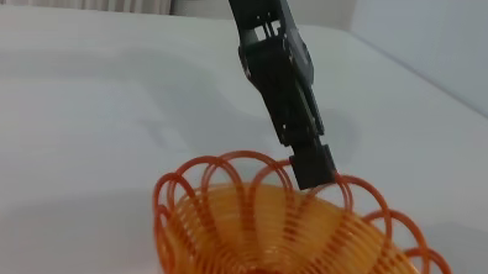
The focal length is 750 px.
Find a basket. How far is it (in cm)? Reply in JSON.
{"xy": [268, 264], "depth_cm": 36.6}
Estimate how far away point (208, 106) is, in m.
0.58
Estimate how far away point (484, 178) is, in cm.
53.1
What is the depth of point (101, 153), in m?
0.48
